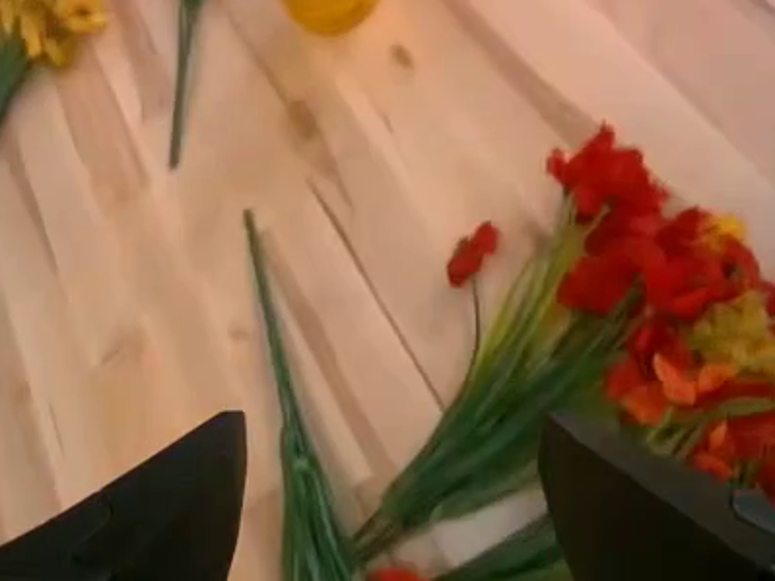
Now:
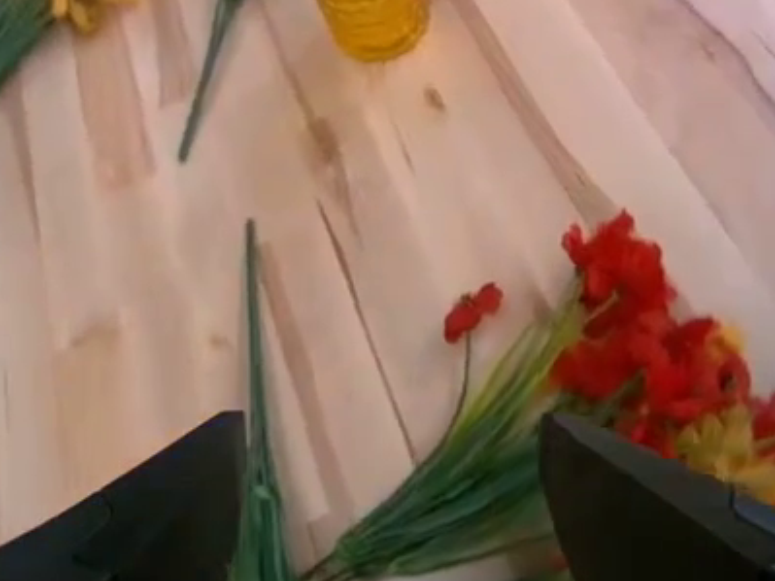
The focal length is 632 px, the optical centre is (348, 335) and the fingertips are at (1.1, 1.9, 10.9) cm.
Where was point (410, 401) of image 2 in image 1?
[428, 352]
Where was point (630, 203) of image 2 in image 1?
[608, 115]
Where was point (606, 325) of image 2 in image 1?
[603, 239]
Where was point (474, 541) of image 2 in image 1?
[508, 474]
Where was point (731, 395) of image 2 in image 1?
[738, 282]
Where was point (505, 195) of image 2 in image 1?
[486, 134]
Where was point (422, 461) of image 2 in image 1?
[449, 406]
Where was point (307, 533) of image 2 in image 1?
[353, 494]
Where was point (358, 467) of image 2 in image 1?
[389, 425]
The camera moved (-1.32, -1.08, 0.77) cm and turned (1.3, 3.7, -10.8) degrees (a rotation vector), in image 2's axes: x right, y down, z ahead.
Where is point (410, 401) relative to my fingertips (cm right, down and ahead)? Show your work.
In image 1: (428, 352)
Lens distortion: small
With the camera's turn undone = (428, 352) rotated by (-1.3, -3.7, 10.8) degrees = (381, 377)
Disparity in x = 381 - 410 = -29 px
Pixels from centre = 381 - 348 = 33 px
Depth = (focal length * move right - pixels from centre * move ahead) / disparity = (632 * (-1.32) - 33 * 0.77) / (-29) = (-834.24 - 25.41) / (-29) = -859.65 / (-29) = 29.6 cm
Right of the camera = (x - centre x) * depth / focal length = (410 - 348) * 29.6 / 632 = 2.9 cm
Down from the camera = (y - centre y) * depth / focal length = (401 - 335) * 29.6 / 632 = 3.1 cm
From the fingertips = (right, down, depth) - fingertips = (2.9, 3.1, 29.6) - (1.1, 1.9, 10.9) = (1.8, 1.2, 18.7) cm
Between the fingers? no
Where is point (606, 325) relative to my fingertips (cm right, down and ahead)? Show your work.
In image 1: (603, 239)
Lens distortion: small
With the camera's turn undone = (603, 239) rotated by (-1.3, -3.7, 10.8) degrees = (568, 300)
Disparity in x = 568 - 606 = -38 px
Pixels from centre = 568 - 348 = 220 px
Depth = (focal length * move right - pixels from centre * move ahead) / disparity = (632 * (-1.32) - 220 * 0.77) / (-38) = (-834.24 - 169.4) / (-38) = -1003.64 / (-38) = 26.4 cm
Right of the camera = (x - centre x) * depth / focal length = (606 - 348) * 26.4 / 632 = 10.8 cm
Down from the camera = (y - centre y) * depth / focal length = (325 - 335) * 26.4 / 632 = -0.4 cm
From the fingertips = (right, down, depth) - fingertips = (10.8, -0.4, 26.4) - (1.1, 1.9, 10.9) = (9.7, -2.3, 15.5) cm
Between the fingers? no
